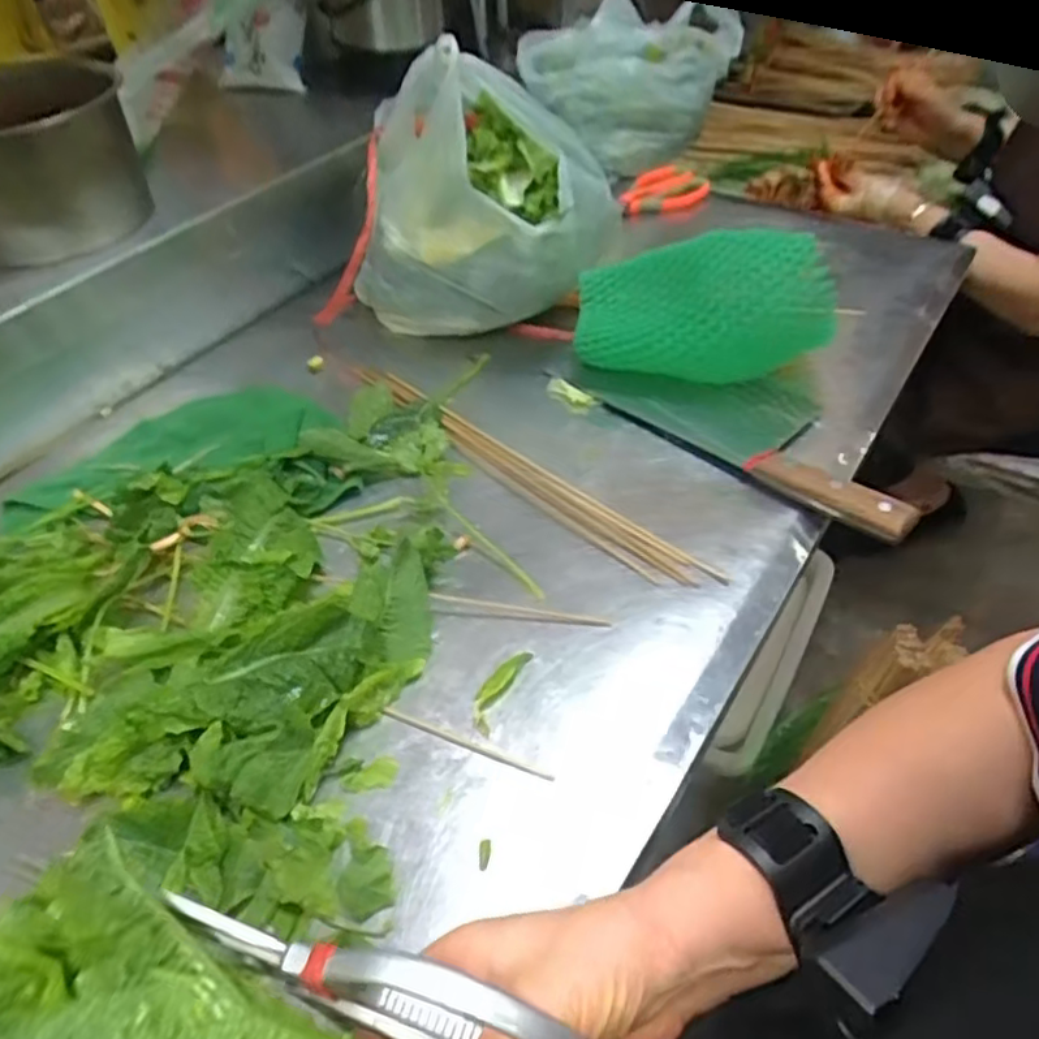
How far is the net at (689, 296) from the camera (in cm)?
67.6
